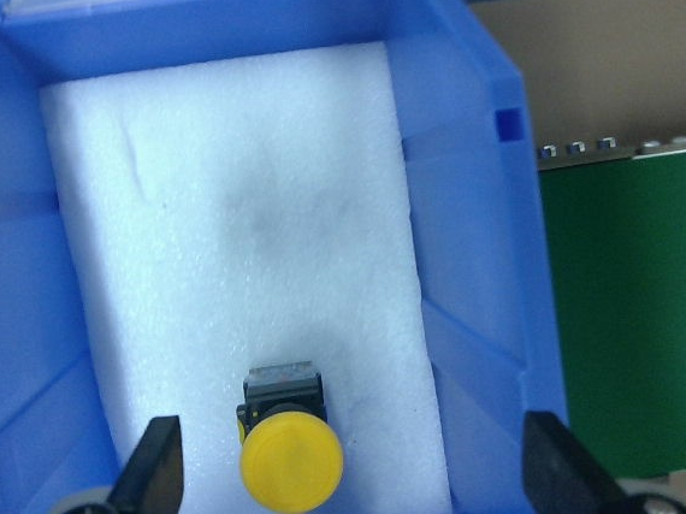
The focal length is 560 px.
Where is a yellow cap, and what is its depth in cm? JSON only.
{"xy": [291, 465], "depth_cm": 20.7}
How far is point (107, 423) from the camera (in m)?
0.278
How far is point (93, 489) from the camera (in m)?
0.250
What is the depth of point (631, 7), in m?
0.317
